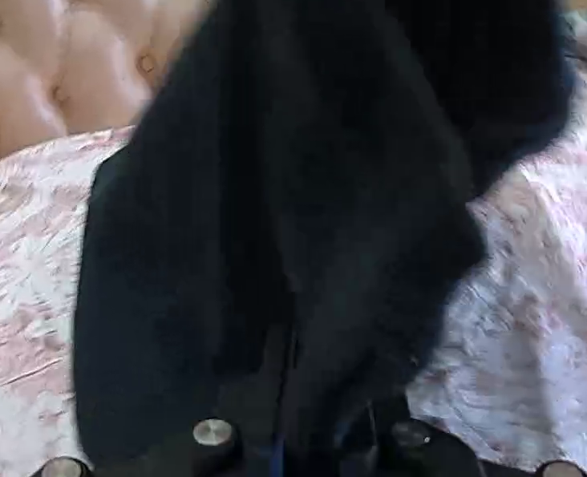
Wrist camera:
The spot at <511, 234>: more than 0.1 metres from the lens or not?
yep
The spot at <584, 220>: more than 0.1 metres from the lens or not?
yep
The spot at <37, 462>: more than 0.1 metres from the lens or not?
yep
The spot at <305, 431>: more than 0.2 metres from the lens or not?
nope
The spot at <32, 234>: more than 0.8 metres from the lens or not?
nope
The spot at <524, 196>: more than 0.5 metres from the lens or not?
nope
